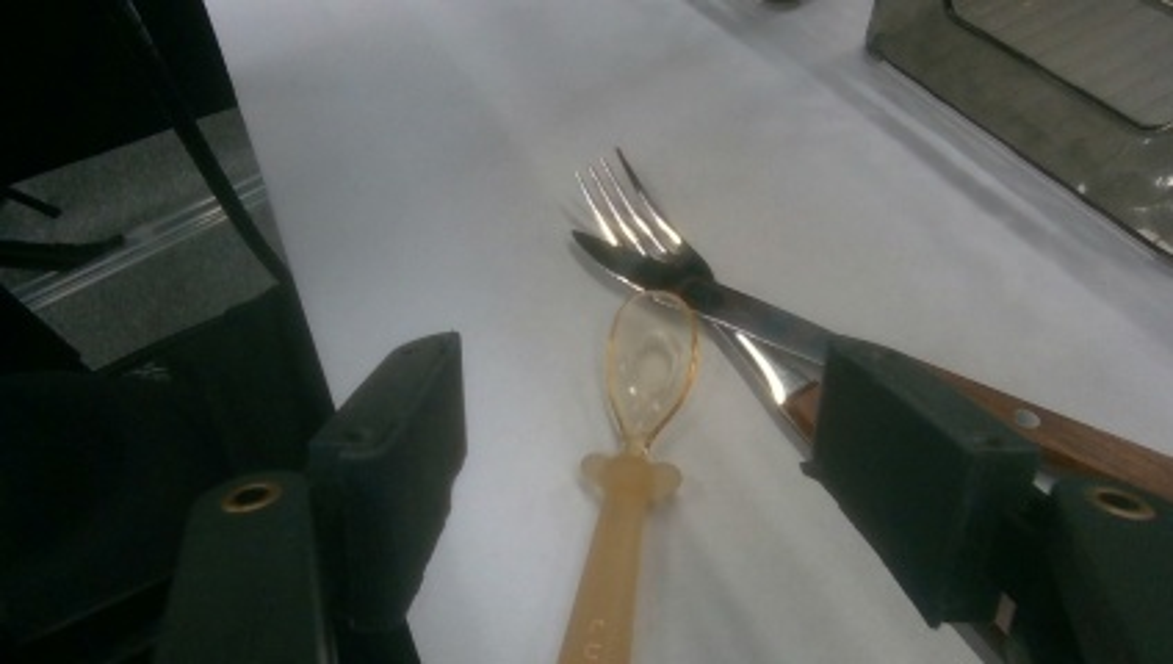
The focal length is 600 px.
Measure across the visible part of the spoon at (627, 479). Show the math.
Real size ≈ 2.3 cm
Endpoints: (589, 473), (673, 487)
Size in pixels = √((673 - 589)² + (487 - 473)²) = 85 px
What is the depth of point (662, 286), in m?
0.20
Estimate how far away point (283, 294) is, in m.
0.30
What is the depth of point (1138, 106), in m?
0.17
